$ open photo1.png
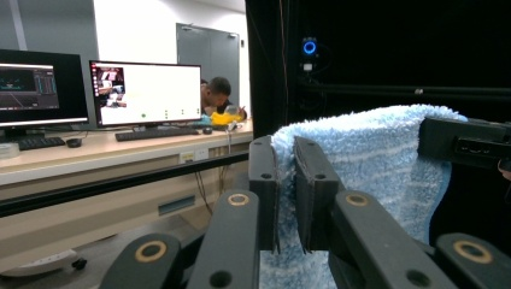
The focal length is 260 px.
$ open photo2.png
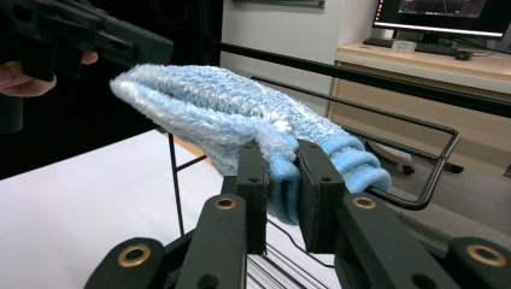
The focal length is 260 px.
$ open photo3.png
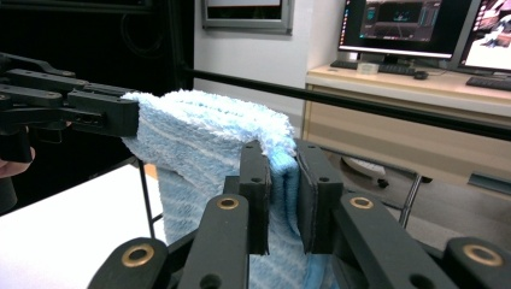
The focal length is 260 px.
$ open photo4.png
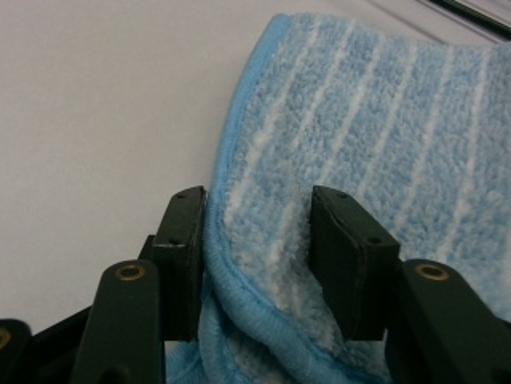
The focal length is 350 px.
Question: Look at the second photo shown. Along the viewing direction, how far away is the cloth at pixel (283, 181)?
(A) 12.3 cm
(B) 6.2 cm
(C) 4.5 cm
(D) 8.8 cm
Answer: D

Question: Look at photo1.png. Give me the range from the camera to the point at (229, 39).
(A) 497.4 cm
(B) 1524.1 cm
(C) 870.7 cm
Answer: A

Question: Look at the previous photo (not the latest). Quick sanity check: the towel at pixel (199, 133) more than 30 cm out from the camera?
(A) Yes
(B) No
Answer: B

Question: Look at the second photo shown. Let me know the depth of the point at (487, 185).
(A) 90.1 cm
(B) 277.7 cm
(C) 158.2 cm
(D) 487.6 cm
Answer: C

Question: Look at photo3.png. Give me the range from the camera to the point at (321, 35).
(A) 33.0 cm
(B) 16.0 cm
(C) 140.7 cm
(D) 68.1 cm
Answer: C

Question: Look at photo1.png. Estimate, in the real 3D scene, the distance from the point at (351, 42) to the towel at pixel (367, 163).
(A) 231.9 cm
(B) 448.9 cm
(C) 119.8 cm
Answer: C

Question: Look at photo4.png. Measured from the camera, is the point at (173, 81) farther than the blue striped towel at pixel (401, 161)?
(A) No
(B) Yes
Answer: B

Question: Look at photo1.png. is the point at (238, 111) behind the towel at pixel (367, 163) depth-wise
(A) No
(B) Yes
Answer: B

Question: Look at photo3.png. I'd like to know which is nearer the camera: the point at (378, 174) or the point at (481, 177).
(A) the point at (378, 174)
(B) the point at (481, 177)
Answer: B

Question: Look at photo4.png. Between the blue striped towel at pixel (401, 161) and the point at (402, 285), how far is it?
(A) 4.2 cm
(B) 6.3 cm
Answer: B

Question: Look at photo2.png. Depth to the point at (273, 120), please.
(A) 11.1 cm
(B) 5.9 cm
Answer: A

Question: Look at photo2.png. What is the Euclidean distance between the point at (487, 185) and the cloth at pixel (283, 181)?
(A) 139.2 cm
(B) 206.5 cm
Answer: B

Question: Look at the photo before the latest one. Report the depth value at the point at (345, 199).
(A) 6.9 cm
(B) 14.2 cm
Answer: A

